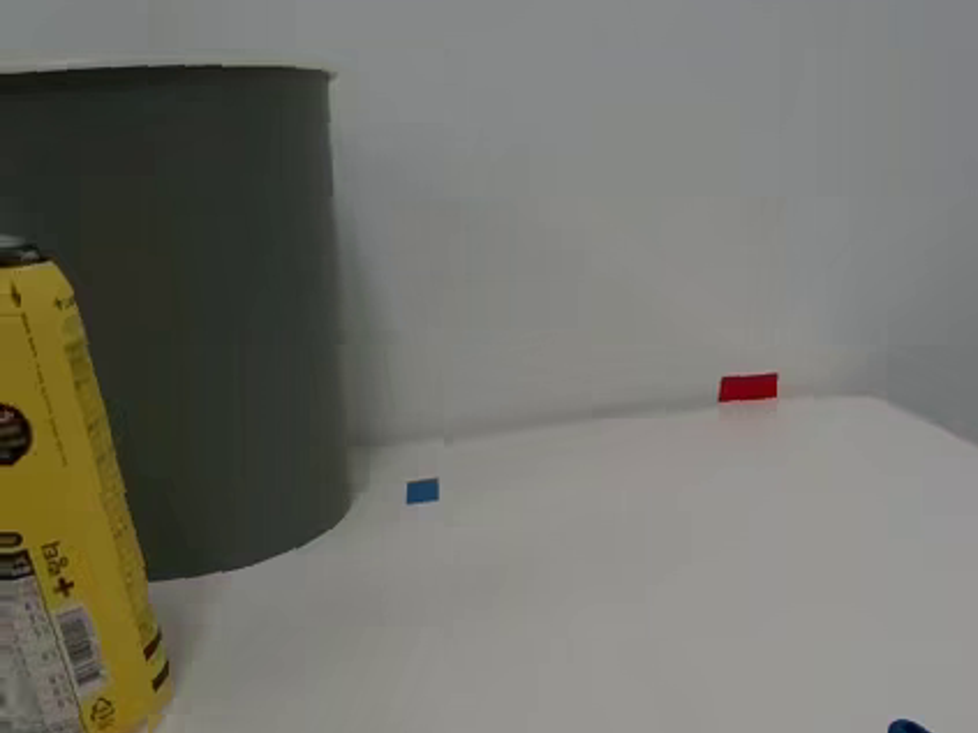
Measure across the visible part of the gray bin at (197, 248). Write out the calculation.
True span ~ 22.7 cm
Edge pixels: (161, 67), (184, 575)
Span in pixels = sqrt((184 - 161)**2 + (575 - 67)**2) = 509 px
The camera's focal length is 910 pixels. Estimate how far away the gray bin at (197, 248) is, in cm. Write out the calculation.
Distance = focal length * true span / span in pixels = 910 * 22.7 / 509 = 40.6 cm
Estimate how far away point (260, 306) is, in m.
0.419
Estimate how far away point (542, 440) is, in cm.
61.3
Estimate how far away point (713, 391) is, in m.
0.660
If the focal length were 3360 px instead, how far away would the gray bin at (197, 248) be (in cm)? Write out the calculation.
Distance = focal length * true span / span in pixels = 3360 * 22.7 / 509 = 149.8 cm
